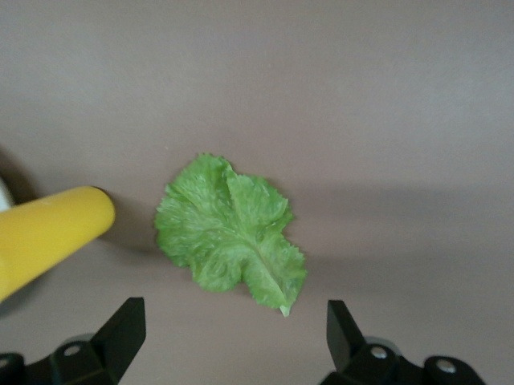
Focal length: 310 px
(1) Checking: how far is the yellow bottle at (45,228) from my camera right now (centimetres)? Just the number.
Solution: 19.1
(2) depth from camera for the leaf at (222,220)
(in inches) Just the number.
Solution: 11.0
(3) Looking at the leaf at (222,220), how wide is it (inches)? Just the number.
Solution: 5.7
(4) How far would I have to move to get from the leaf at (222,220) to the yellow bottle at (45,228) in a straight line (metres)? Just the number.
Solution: 0.132
